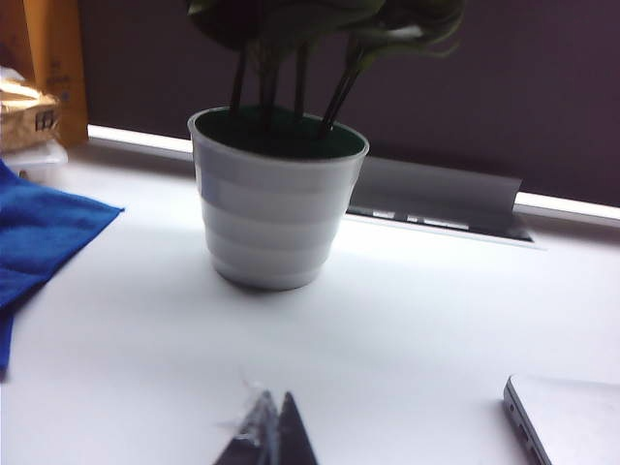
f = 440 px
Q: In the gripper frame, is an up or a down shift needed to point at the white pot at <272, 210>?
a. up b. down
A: b
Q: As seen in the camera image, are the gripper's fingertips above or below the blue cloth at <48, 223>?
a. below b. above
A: a
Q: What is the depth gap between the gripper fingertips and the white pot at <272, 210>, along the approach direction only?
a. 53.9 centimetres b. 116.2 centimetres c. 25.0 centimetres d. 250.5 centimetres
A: c
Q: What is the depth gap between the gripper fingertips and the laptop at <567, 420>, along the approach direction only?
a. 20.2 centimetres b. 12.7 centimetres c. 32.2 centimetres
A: b
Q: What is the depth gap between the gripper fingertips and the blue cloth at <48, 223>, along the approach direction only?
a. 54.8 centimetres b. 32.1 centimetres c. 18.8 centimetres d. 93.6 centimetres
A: b
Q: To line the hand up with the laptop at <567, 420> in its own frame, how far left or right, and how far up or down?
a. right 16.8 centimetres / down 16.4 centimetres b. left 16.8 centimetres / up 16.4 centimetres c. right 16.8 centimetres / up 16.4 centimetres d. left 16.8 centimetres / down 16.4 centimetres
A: a
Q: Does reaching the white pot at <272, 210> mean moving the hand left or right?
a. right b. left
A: b
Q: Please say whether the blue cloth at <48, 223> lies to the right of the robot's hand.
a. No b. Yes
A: a
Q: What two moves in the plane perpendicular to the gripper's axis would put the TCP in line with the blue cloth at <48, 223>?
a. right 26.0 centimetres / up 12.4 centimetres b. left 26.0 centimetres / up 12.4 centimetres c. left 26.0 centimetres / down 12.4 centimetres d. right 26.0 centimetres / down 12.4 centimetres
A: c
